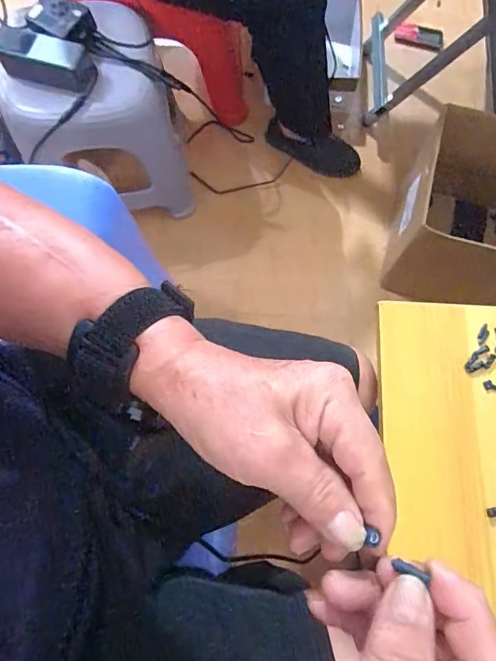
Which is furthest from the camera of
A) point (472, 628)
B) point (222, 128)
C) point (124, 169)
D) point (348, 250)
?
point (222, 128)

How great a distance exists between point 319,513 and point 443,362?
30.4 centimetres

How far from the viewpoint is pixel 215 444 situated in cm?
20.6

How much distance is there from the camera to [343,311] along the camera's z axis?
3.320ft

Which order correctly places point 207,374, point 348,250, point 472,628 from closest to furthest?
point 472,628
point 207,374
point 348,250

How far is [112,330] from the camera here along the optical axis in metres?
0.233

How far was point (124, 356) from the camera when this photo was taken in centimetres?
23.1

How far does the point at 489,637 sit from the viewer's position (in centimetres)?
16.2

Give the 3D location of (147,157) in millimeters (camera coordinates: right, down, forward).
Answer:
(-184, -329, 908)

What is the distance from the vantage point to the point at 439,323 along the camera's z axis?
0.456 metres

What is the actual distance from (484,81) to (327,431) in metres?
1.229

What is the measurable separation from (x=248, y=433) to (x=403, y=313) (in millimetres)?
315

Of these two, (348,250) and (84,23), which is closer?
(84,23)

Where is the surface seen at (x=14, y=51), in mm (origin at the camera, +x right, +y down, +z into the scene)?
(-382, -465, 822)

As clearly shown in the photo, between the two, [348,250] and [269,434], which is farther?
[348,250]

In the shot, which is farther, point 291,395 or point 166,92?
point 166,92

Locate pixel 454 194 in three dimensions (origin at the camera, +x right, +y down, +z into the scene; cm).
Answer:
(48.0, -31.2, 101.7)

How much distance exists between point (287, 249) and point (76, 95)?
0.497m

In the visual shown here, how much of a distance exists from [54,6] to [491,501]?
38.33 inches

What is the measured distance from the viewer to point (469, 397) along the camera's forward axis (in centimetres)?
43.8

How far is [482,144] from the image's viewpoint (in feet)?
2.932

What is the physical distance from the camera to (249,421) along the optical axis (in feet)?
0.667

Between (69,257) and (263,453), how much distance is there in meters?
0.140
